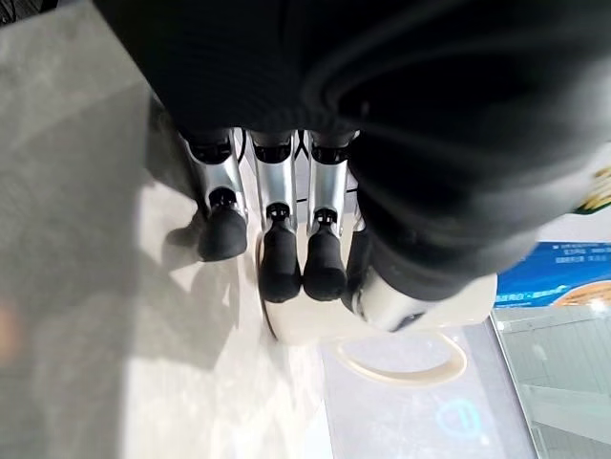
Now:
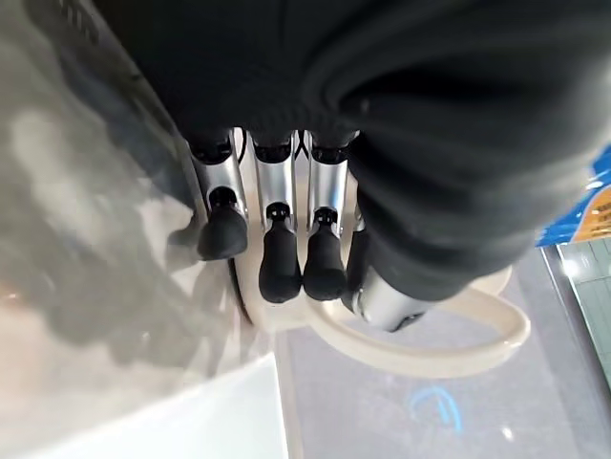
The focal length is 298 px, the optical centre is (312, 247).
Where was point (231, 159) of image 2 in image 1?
on the gripper
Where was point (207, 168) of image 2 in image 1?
on the gripper
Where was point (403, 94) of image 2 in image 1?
on the gripper
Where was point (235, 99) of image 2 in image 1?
on the gripper
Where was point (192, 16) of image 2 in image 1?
on the gripper
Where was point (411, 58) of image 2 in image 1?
on the gripper
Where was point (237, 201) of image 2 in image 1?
on the gripper
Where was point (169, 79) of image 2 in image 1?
on the gripper
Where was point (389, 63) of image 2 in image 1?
on the gripper
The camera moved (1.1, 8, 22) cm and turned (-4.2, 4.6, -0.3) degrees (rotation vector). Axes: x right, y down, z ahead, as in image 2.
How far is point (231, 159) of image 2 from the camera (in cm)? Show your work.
Same point in image 1: it moves with the camera, so can't triangulate
Depth by eye ≈ 11.5 cm
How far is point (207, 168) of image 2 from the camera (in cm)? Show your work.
Same point in image 1: it moves with the camera, so can't triangulate
Depth by eye ≈ 11.2 cm
